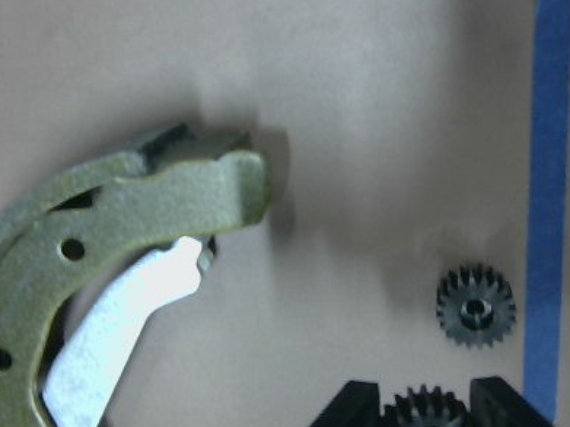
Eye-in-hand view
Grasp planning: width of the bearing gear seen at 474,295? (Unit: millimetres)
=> 21 millimetres
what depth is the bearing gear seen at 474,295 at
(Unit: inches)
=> 7.3 inches
